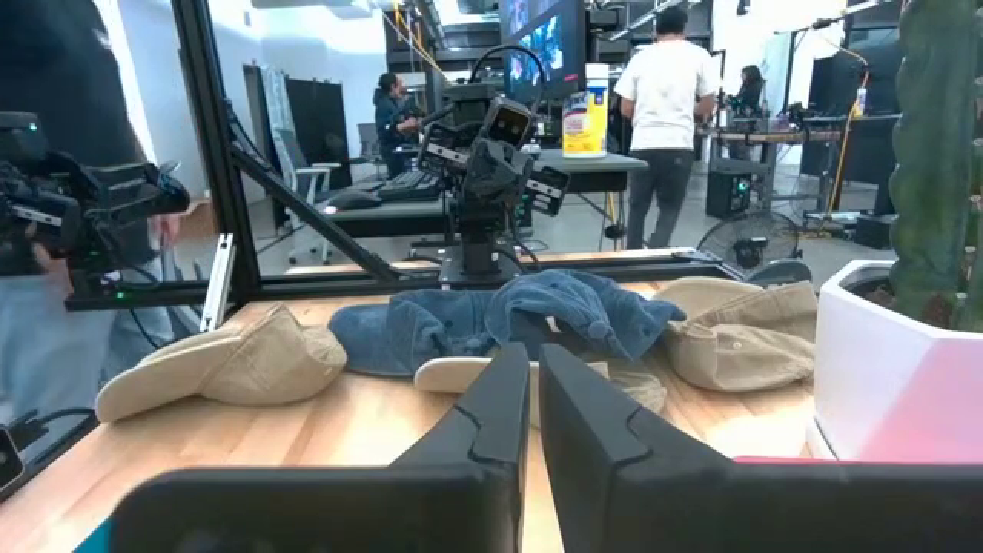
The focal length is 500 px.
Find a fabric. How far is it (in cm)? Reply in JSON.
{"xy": [435, 323], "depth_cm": 49.5}
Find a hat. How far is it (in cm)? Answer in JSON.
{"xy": [268, 363], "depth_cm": 45.1}
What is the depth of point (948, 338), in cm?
25.2
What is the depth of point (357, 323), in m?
0.552
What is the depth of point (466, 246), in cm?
76.2
